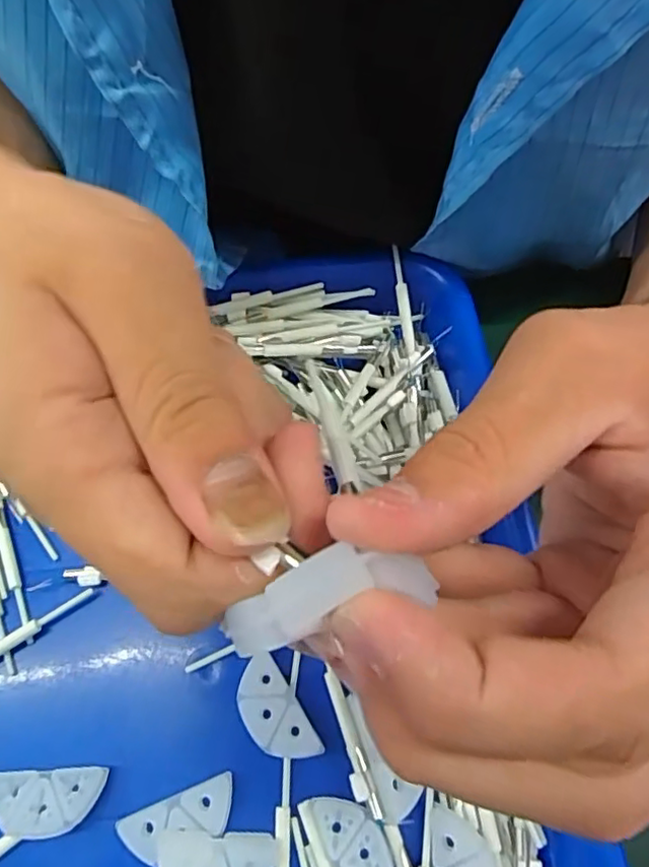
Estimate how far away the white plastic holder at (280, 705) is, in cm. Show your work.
Opposite edges: (251, 658), (305, 758)
Real size ≈ 4.0 cm
Apparent size = √((305 − 251)² + (758 − 658)²) = 114 px
Focal length ≈ 610 px
Depth = focal length × real size / apparent size = 610 × 4.0 / 114 = 21.4 cm
